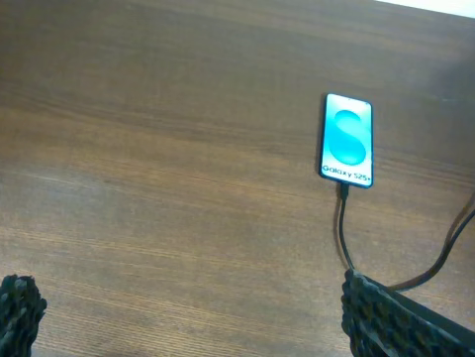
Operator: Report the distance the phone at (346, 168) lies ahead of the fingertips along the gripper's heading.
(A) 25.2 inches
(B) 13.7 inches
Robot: B
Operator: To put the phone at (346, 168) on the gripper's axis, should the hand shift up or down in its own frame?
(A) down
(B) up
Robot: A
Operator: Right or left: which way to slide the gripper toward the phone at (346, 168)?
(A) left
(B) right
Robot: B
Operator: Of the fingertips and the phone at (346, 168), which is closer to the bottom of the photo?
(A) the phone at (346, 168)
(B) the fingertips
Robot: B
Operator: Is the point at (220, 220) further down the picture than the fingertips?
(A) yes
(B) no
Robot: B
